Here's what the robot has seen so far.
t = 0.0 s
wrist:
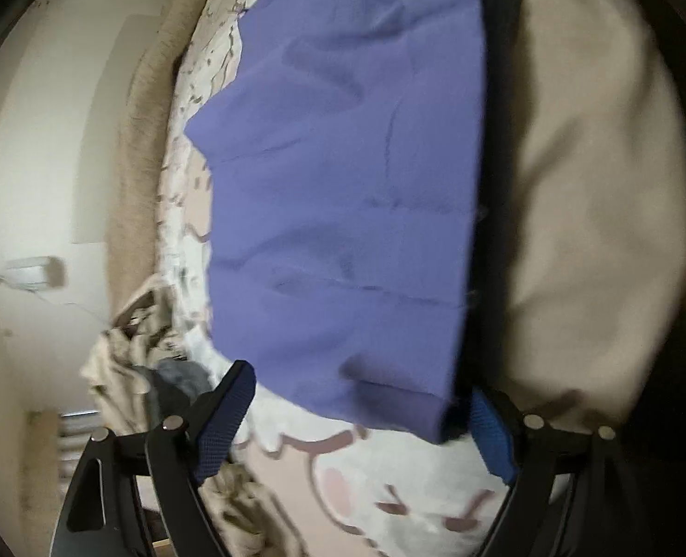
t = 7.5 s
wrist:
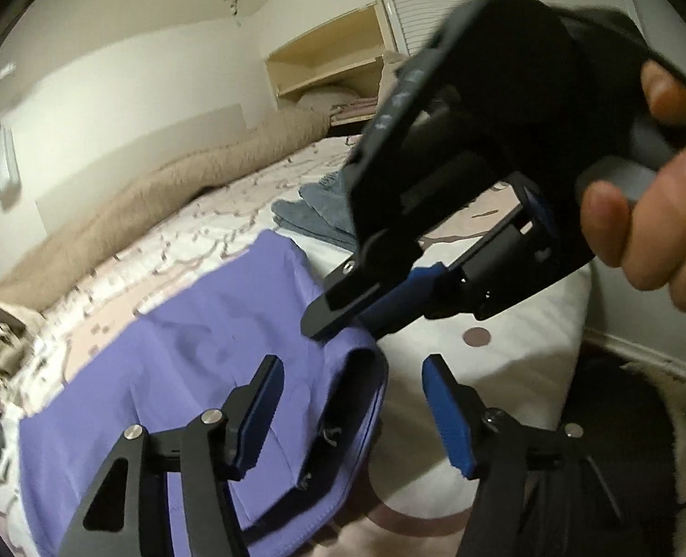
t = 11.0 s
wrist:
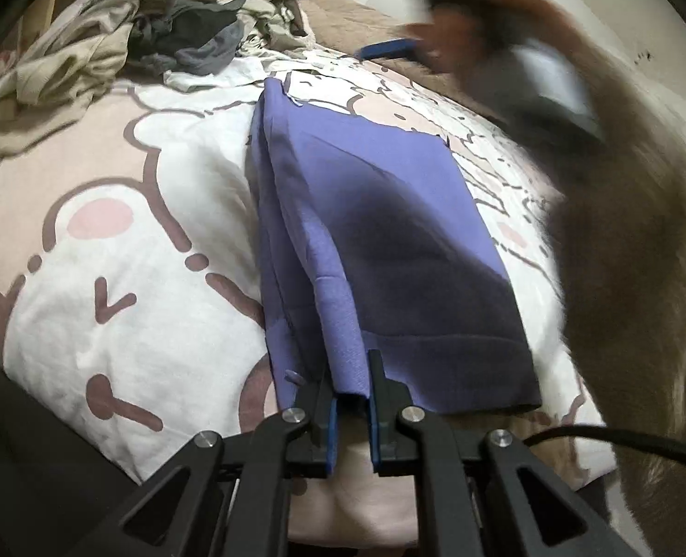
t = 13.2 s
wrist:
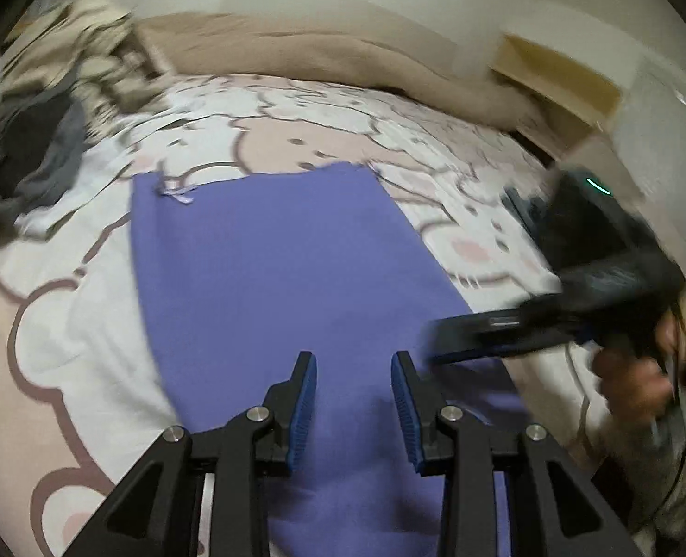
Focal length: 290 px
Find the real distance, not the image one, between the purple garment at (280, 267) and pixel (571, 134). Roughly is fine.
approx. 1.68 m
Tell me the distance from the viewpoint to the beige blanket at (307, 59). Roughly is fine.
approx. 0.71 m
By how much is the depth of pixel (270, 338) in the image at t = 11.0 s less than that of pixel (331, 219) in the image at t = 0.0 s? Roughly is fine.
0.03 m
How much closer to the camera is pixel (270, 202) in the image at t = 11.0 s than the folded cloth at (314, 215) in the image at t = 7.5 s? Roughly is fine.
0.25 m
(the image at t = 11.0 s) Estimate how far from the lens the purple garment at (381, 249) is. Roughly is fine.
approx. 0.19 m
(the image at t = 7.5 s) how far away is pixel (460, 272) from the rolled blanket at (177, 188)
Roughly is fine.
approx. 1.09 m
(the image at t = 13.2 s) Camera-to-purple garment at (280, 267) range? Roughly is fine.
approx. 0.21 m
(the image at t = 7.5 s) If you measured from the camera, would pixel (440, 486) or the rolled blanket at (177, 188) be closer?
pixel (440, 486)
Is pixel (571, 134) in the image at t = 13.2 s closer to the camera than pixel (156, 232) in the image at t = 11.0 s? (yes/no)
no
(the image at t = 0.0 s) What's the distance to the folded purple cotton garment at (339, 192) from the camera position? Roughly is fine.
approx. 0.15 m
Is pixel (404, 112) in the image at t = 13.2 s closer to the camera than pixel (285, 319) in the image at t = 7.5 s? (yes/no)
no
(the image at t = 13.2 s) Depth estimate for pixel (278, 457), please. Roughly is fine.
approx. 0.06 m
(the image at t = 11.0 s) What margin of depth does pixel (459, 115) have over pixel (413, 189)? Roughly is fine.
approx. 0.49 m
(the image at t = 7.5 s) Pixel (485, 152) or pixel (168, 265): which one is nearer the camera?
pixel (485, 152)
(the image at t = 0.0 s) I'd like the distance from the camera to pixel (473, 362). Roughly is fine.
approx. 0.11 m
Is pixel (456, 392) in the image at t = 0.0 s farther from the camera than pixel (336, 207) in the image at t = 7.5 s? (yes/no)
no
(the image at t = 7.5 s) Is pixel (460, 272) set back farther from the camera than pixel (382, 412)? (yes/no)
no
